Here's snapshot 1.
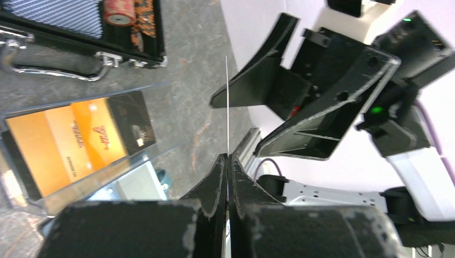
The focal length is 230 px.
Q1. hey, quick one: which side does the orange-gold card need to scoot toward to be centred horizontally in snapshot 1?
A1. Right

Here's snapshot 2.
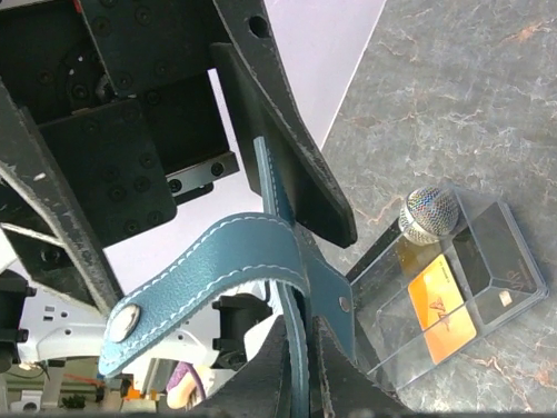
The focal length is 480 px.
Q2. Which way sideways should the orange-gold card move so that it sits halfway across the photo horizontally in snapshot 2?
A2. Left

